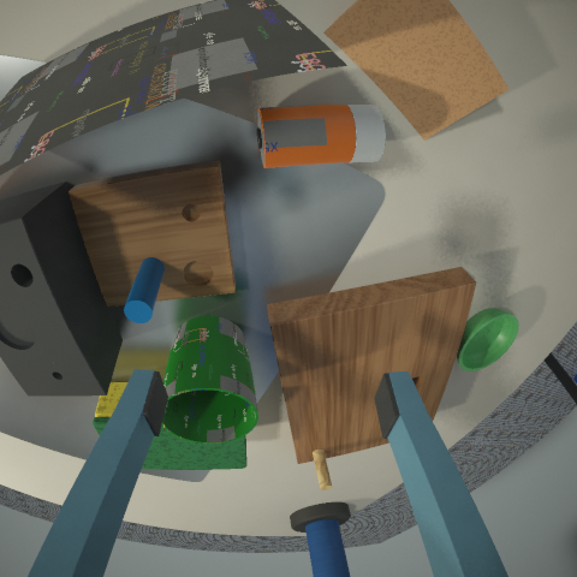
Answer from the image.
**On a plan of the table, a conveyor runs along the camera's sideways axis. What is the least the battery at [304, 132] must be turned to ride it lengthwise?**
2°

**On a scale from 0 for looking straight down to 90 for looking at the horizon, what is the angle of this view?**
36°

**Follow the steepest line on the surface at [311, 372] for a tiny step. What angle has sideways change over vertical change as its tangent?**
90°

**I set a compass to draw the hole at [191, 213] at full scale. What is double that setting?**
0.9 centimeters

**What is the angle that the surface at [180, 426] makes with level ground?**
89°

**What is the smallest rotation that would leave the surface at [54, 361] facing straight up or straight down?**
0°

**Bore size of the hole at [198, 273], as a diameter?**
1.5 centimeters

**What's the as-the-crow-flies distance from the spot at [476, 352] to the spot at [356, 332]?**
13.8 centimeters

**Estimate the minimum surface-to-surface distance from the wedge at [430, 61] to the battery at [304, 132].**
1.4 centimeters

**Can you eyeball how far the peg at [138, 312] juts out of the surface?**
3.6 centimeters

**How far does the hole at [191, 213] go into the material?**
0.5 centimeters

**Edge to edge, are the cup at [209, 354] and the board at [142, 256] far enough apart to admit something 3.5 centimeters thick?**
Nope

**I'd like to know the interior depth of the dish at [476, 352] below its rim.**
1.2 centimeters

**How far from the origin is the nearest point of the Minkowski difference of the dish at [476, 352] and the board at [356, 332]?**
0.5 centimeters

